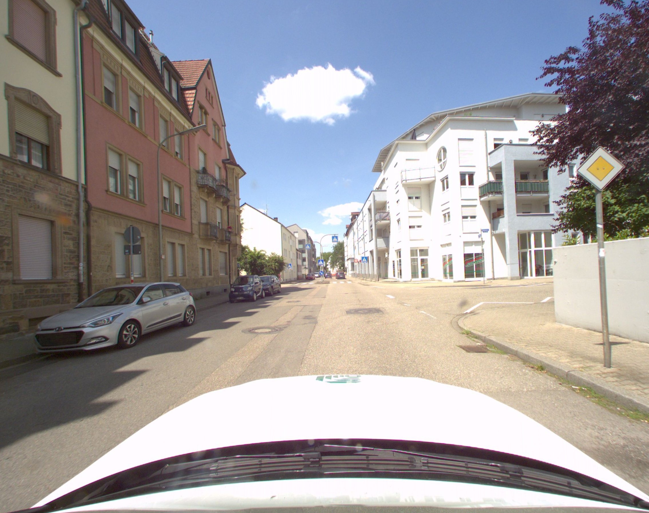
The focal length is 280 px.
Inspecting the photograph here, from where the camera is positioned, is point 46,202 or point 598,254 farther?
point 46,202

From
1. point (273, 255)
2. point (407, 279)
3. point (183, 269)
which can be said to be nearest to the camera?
point (183, 269)

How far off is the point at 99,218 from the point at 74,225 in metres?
1.18

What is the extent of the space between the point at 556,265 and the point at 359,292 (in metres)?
13.0

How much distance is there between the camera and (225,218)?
23.3 meters

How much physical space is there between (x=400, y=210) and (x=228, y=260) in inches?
654

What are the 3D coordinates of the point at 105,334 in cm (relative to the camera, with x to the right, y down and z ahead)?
(-457, 162, 592)

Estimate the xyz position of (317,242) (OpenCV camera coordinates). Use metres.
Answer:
(-1.02, -2.14, 43.41)

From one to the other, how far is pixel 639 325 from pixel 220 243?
22003 millimetres

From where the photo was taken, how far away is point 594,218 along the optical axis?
6.60 m

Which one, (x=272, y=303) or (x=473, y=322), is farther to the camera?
(x=272, y=303)

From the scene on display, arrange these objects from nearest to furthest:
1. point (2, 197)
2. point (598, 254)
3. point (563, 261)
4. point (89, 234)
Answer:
point (598, 254) → point (563, 261) → point (2, 197) → point (89, 234)

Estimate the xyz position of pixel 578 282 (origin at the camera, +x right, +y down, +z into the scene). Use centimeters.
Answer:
(521, 52, 548)

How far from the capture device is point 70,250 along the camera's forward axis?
31.3ft

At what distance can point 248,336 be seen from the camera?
6.74 metres

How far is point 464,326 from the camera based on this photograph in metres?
6.54

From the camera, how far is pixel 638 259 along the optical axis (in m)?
4.38

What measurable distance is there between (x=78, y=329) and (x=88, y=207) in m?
6.49

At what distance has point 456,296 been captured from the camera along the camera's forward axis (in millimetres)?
12850

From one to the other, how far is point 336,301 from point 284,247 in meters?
36.2

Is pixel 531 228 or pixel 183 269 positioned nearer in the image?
pixel 183 269

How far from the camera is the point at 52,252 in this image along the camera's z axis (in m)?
9.10

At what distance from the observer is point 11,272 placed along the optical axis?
7834 millimetres
